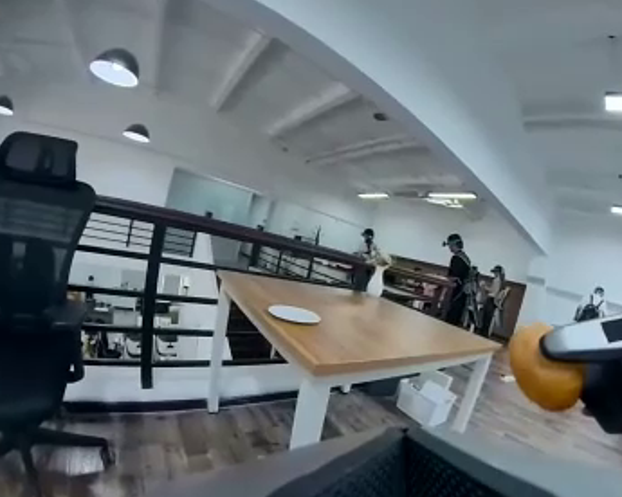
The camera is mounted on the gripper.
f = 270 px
Which is closer to the camera if you compare the surface at (491, 168) and the plate @ (294, 314)? Answer in a sentence. Comparing how far the surface at (491, 168) and the plate @ (294, 314) are from the camera, the nearer is the plate @ (294, 314).
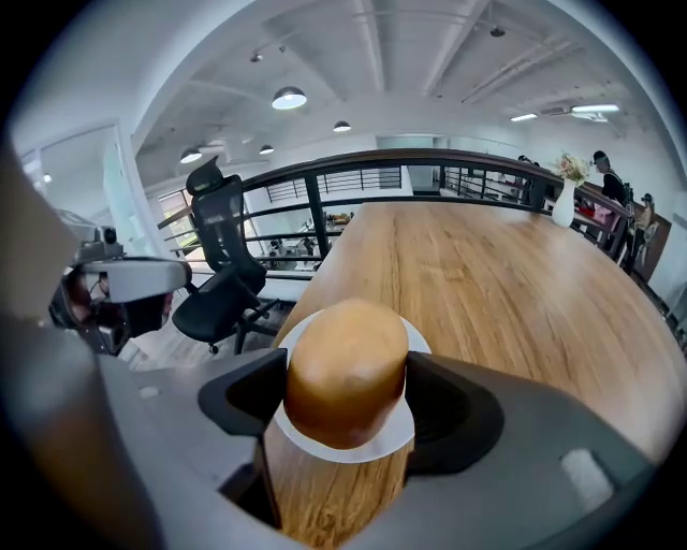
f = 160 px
Which is closer to the camera if you compare the surface at (383, 245) and the bun @ (346, 372)? Answer in a sentence. Comparing how far the surface at (383, 245) and the bun @ (346, 372) are from the camera, the nearer is the bun @ (346, 372).
